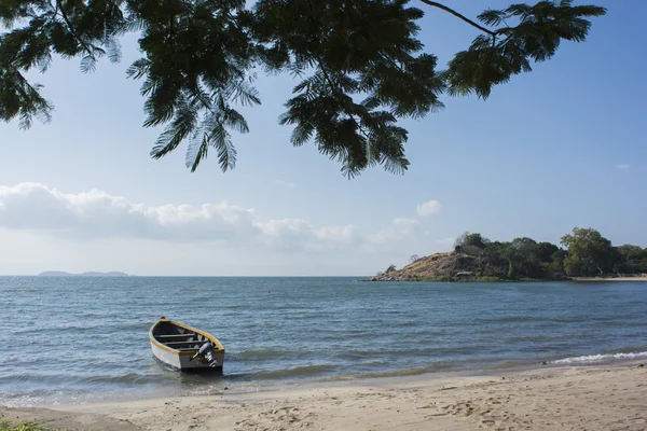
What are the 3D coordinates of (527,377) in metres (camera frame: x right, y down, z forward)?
(5.56, 4.41, 11.77)

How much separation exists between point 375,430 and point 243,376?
7615mm

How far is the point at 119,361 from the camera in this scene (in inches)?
615

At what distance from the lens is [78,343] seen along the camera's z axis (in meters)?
19.5

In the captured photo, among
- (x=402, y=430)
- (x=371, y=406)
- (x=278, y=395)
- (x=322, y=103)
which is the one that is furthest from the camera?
(x=278, y=395)

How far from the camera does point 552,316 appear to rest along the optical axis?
29.2 metres

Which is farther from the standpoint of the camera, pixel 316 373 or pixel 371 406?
pixel 316 373

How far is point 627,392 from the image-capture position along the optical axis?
8.44m

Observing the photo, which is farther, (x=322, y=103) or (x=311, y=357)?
(x=311, y=357)

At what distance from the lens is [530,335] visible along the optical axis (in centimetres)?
2061

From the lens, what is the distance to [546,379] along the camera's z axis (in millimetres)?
10773

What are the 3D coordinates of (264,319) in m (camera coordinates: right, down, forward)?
(-3.85, 6.81, 28.33)

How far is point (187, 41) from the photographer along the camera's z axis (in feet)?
7.48

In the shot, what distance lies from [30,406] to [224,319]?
19.2 m

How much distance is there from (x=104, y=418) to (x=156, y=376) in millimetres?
5311

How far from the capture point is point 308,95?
8.09 feet

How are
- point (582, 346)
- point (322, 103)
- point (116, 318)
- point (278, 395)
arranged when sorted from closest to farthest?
1. point (322, 103)
2. point (278, 395)
3. point (582, 346)
4. point (116, 318)

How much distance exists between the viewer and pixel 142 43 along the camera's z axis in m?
2.17

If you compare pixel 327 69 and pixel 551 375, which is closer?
pixel 327 69

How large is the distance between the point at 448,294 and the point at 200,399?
52448mm

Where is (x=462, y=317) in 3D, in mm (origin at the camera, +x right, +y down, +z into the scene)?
(9299, 6839, 29047)

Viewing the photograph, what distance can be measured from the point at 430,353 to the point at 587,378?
638 cm

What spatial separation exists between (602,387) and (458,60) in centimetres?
950
